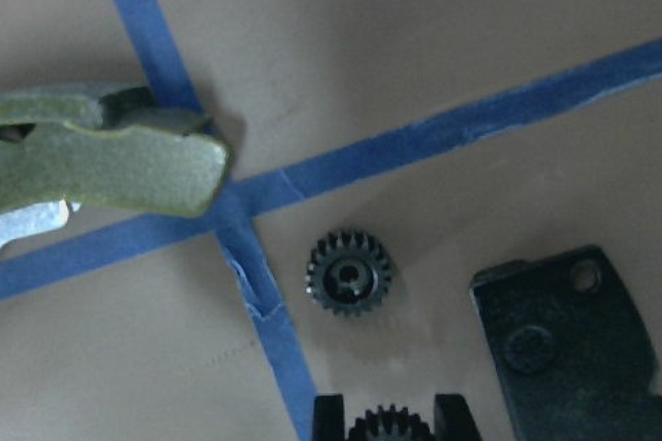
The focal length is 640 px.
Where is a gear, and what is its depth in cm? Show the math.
Pixel: (349, 275)
Edges: (306, 272), (390, 272)
Span in the image = 390 - 306 = 84 px
True span ≈ 2.1 cm
Distance = focal length · true span / span in the image = 640 · 2.1 / 84 = 16.0 cm
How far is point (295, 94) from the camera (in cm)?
15.9
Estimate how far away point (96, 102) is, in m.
0.13
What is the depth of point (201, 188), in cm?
14.6
